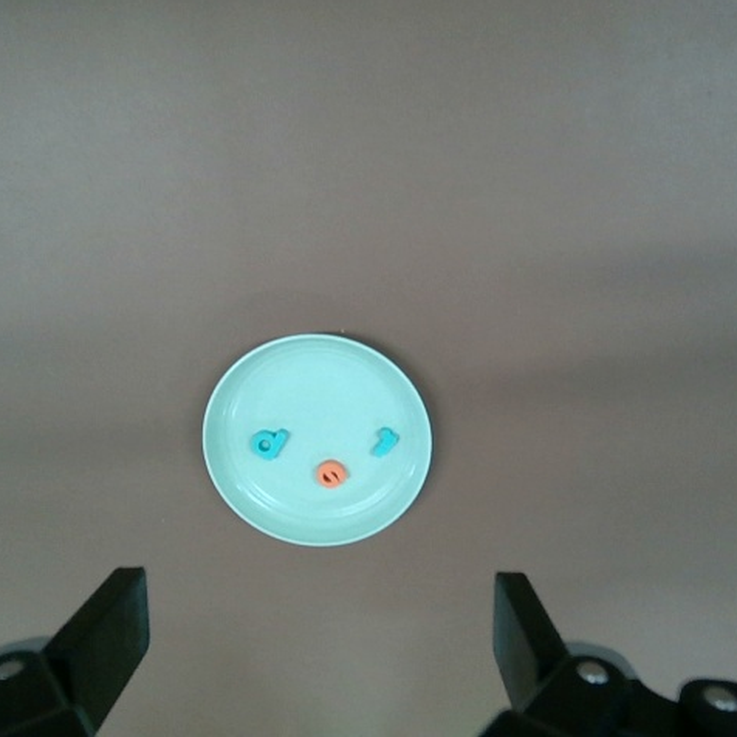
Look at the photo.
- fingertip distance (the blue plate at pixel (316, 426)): 364mm
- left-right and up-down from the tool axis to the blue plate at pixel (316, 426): left 29mm and down 34mm
